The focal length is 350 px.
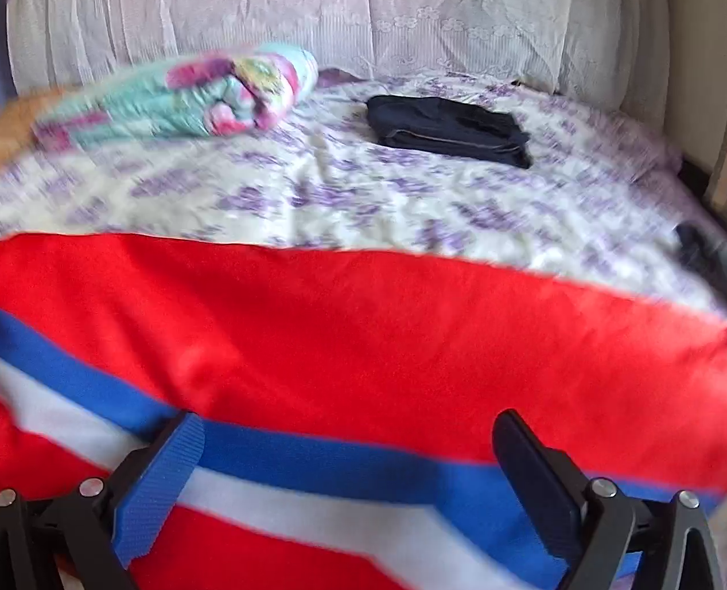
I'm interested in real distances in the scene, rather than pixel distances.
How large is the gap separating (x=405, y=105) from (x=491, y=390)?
561 mm

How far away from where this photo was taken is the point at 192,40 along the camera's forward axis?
1.969 ft

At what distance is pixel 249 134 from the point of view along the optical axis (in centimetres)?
38.6

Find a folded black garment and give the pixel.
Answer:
[448,126]

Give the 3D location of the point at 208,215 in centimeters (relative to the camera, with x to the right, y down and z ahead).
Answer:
(-10.5, -5.5, 22.0)

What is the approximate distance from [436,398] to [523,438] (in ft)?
0.142

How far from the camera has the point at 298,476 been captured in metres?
0.097

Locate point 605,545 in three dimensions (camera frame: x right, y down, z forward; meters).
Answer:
(0.049, 0.048, 0.044)

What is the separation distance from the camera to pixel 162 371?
10.5 centimetres

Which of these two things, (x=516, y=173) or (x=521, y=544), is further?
(x=516, y=173)

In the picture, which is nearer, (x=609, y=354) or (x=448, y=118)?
(x=609, y=354)

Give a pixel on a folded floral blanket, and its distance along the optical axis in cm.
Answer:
(190, 97), 37.5 cm

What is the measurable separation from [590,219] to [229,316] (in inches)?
16.73

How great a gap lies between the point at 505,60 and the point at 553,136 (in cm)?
21.4

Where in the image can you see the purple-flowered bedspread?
[351,198]

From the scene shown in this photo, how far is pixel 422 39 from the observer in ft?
2.114

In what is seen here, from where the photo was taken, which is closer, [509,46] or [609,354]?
[609,354]

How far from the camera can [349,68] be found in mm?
711

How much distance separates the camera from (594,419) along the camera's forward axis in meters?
0.132

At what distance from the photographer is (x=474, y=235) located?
0.277 metres
